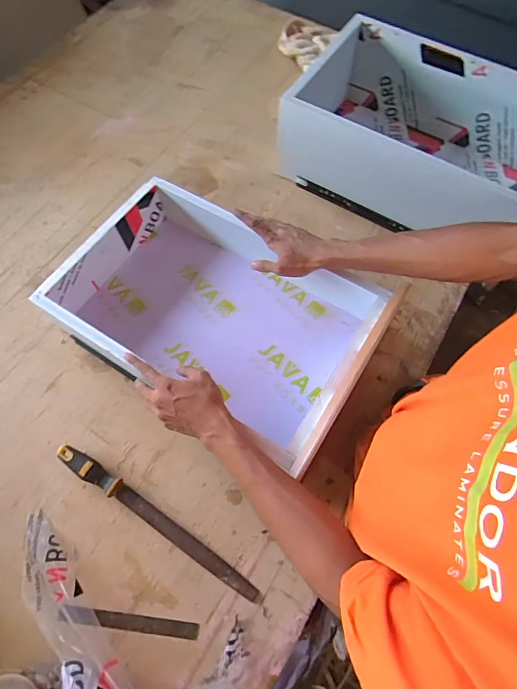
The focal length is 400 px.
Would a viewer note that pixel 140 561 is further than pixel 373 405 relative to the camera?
No

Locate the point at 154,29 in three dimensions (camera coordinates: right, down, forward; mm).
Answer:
(-312, -944, 1193)

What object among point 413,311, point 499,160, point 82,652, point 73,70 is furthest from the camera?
point 73,70

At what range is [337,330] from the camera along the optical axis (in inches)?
28.54

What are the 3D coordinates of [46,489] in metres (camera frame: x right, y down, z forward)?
(-0.334, 0.229, 0.628)

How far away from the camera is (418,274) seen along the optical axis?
551 millimetres

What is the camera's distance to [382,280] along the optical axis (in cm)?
66.7

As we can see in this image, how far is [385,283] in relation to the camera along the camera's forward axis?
2.178 feet

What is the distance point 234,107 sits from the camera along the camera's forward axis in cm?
100.7

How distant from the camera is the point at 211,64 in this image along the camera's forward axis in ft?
3.612

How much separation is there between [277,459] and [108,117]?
946 millimetres

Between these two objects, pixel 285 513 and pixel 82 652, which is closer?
pixel 285 513

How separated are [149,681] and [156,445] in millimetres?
308

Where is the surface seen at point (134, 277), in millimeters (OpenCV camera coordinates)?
(-242, -131, 780)

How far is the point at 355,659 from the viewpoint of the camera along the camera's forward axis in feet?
1.211

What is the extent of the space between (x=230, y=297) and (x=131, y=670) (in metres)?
0.579

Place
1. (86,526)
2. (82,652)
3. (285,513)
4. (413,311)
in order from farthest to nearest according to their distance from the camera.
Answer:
1. (413,311)
2. (86,526)
3. (82,652)
4. (285,513)

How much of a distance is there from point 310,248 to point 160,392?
321mm

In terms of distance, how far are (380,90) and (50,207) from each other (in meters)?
0.809

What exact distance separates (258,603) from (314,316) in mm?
467

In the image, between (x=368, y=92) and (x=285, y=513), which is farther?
(x=368, y=92)

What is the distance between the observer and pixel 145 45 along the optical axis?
1.139 m

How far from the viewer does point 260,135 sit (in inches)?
38.22
